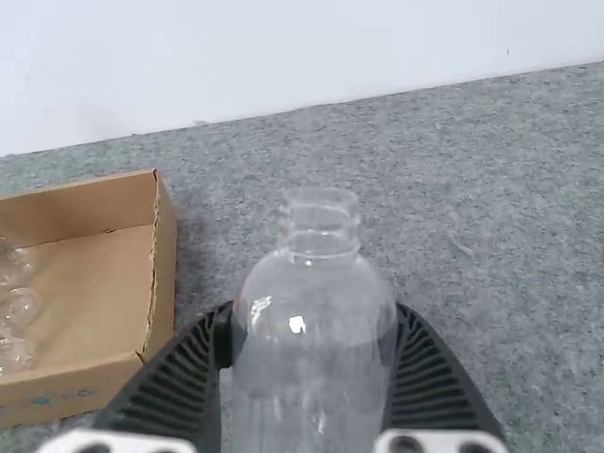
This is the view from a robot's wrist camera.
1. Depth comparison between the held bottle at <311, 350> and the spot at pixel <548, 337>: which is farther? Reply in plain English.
The spot at pixel <548, 337>.
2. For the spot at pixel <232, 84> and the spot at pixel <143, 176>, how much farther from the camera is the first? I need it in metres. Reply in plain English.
I'd say 0.115 meters.
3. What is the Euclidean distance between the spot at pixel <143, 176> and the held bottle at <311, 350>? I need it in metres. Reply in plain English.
It's about 0.256 meters.
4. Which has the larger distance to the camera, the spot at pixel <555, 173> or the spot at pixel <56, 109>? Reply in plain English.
The farther one is the spot at pixel <56, 109>.
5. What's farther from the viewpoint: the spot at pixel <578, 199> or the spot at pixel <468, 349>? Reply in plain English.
Farther: the spot at pixel <578, 199>
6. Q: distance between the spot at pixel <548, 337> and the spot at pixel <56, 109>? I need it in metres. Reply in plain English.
roughly 0.479 meters
